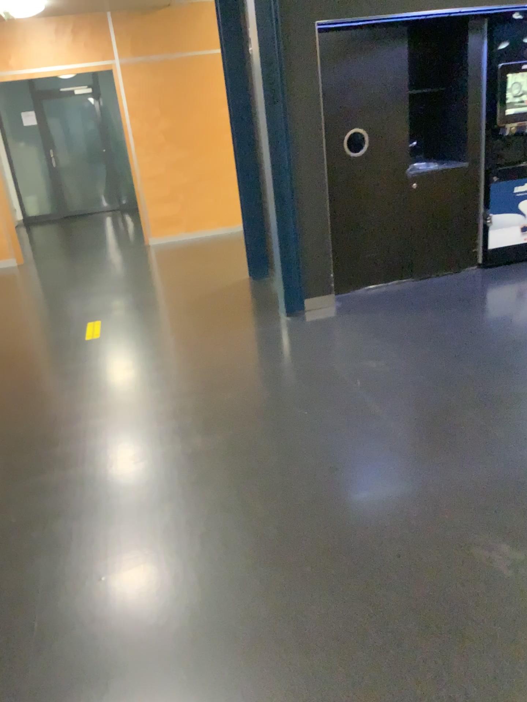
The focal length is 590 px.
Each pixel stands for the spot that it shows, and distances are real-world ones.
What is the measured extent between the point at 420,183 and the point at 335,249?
83 centimetres

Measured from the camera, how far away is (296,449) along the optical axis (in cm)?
262

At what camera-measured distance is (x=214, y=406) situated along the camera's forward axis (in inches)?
122

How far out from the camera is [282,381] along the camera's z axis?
3271mm

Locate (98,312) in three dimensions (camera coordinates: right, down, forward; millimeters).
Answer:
(-1335, -251, 4805)

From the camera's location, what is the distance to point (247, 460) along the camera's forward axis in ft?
8.47

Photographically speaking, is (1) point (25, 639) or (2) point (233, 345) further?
(2) point (233, 345)

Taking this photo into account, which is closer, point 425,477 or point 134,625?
point 134,625

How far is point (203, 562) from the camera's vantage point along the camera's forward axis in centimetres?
202

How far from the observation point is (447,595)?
5.80ft

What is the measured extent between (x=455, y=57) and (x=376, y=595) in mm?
3931

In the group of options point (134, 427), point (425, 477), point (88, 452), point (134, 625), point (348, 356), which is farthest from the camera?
point (348, 356)

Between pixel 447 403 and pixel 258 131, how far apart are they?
2204mm

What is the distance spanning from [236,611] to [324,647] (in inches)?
11.8

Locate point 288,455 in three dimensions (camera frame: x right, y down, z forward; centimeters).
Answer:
(11, 49, 258)

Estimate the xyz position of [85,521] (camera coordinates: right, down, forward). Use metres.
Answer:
(-0.69, 0.70, 2.30)

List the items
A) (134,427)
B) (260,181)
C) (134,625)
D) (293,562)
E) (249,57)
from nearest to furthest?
(134,625)
(293,562)
(134,427)
(249,57)
(260,181)

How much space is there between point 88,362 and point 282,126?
2.02 meters

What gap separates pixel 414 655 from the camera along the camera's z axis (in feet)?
5.24

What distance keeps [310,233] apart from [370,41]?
53.2 inches

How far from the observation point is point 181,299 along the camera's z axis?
4898mm

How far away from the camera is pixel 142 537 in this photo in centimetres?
217

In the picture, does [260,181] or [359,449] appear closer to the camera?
[359,449]
